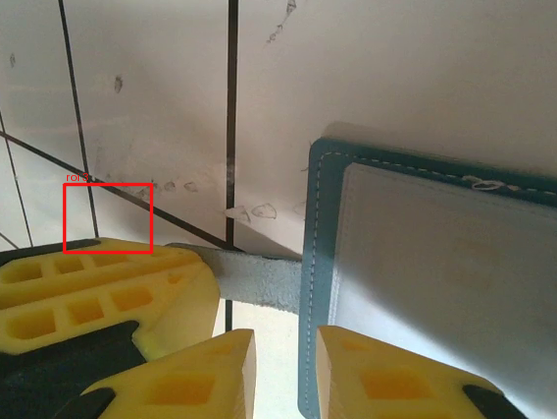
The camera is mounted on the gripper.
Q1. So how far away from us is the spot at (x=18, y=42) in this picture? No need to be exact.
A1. ~198 millimeters

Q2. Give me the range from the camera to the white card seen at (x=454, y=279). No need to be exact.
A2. ~90 millimeters

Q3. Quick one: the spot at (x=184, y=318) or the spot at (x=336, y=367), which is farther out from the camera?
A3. the spot at (x=184, y=318)

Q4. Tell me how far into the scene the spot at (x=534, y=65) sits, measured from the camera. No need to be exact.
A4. ~73 millimeters

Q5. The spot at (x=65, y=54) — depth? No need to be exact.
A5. ~173 millimeters

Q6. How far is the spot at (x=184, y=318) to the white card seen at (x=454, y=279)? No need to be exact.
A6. ~72 millimeters

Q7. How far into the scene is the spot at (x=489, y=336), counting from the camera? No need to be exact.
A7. ~89 millimeters

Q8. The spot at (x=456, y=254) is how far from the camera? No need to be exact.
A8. ~88 millimeters

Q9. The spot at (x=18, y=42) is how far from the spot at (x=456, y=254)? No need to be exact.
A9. ~229 millimeters

